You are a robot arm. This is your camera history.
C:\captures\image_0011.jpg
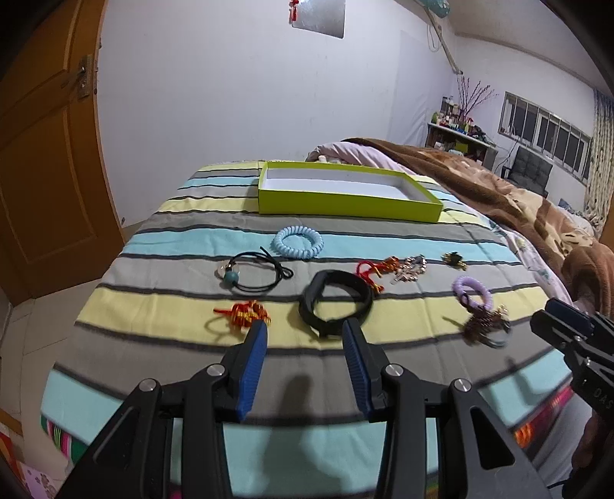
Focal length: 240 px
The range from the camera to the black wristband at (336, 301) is 19.5 cm.
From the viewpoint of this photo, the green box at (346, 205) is 30.1 cm away.
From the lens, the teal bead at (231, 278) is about 19.7 cm away.
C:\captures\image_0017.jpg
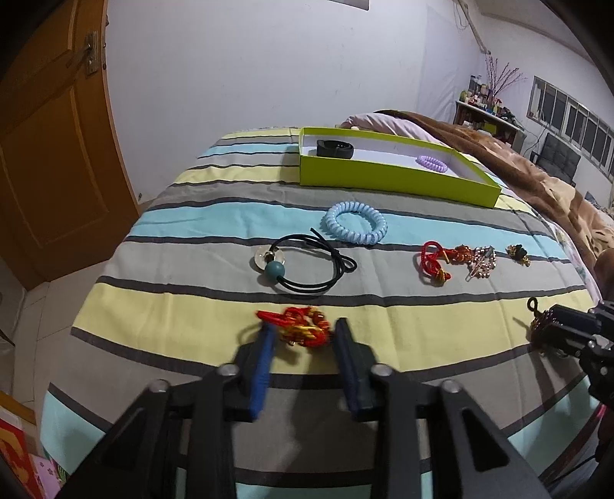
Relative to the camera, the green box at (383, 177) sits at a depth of 23.1 cm.
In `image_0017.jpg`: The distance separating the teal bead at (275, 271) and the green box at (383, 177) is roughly 16.4 cm.
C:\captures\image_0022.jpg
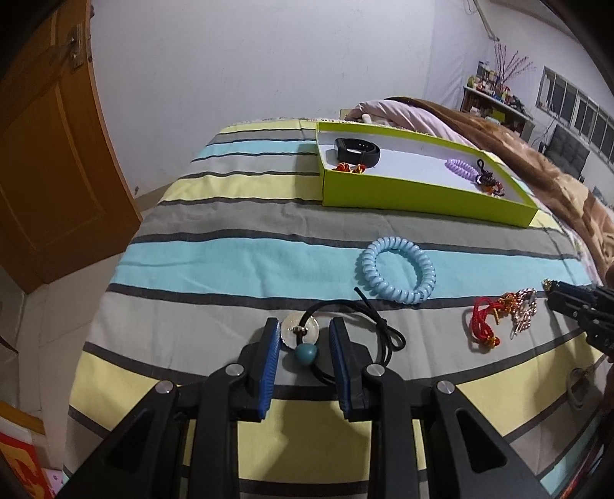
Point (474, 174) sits 26.2 cm from the camera.
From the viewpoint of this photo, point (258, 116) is 102.6 cm away.
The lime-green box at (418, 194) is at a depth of 17.8 cm.
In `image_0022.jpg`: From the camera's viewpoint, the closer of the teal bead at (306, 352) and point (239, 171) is the teal bead at (306, 352).
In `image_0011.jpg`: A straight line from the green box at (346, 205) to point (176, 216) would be 23.0 cm long.
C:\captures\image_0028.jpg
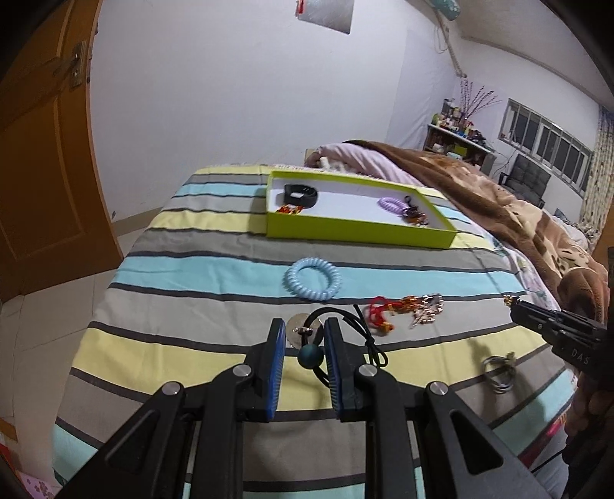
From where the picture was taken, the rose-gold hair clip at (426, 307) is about 22.0 cm away.
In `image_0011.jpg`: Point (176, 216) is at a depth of 28.4 cm.
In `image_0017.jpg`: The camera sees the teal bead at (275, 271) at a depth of 14.8 cm.
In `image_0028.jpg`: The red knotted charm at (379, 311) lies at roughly 20.7 cm from the camera.
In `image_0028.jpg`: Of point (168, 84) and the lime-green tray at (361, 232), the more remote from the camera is point (168, 84).
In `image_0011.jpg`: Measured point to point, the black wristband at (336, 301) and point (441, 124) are 262.5 cm apart.
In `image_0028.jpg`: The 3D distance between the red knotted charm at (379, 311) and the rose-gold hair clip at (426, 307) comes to 6.0 cm.
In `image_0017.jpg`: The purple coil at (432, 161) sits 33.1 cm from the camera.
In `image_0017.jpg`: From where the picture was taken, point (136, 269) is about 15.1 cm away.
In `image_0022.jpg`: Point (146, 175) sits 94.8 cm from the camera.
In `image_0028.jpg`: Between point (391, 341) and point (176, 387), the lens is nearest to point (176, 387).
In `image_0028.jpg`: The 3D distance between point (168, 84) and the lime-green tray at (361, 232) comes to 116.5 cm.
